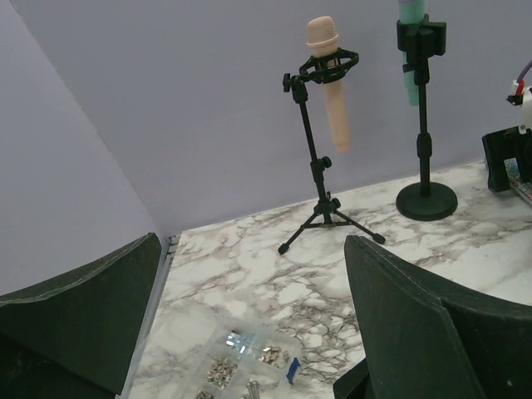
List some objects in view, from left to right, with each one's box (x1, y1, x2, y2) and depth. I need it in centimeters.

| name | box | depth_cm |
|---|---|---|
| clear plastic organizer box | [175, 318, 302, 399] | 47.9 |
| black tripod stand | [278, 49, 385, 254] | 62.8 |
| beige microphone | [308, 16, 351, 153] | 50.1 |
| black tripod stand | [396, 15, 457, 221] | 62.2 |
| black round base stand | [396, 182, 458, 221] | 60.8 |

